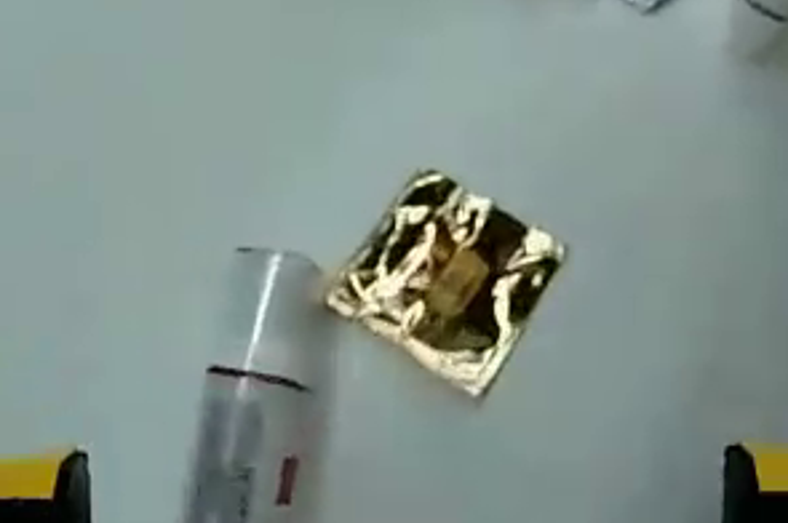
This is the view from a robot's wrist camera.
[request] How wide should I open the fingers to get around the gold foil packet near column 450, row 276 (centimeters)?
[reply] About 6.2 centimeters, judging by the image.
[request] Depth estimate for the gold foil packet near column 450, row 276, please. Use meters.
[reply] It's about 0.195 meters away.
